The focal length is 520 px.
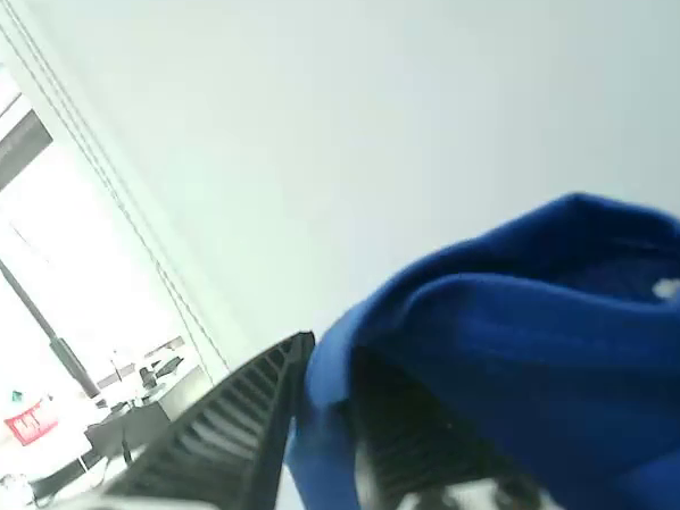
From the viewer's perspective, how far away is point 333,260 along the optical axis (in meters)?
0.524

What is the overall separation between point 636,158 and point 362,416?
1.321 ft

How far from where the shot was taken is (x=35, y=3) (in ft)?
1.779

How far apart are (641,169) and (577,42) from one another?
11.3cm

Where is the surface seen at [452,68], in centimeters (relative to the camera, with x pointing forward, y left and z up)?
(44.1, -9.5, 15.9)

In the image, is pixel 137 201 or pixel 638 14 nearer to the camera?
pixel 638 14

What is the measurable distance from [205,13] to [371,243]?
0.276 m

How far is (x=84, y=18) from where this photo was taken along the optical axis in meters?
0.536

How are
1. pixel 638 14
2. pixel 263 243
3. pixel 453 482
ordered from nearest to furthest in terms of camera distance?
pixel 453 482 → pixel 638 14 → pixel 263 243

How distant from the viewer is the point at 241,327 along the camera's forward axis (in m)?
0.580

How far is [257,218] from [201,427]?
0.457 metres

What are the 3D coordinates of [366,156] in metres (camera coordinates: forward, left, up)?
(0.486, -0.025, 0.093)

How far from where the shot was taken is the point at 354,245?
512mm

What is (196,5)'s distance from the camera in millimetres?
502

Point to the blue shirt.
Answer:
(531, 359)

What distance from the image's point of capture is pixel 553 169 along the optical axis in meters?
0.435

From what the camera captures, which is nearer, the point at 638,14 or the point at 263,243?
the point at 638,14

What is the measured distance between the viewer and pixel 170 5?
0.509 meters
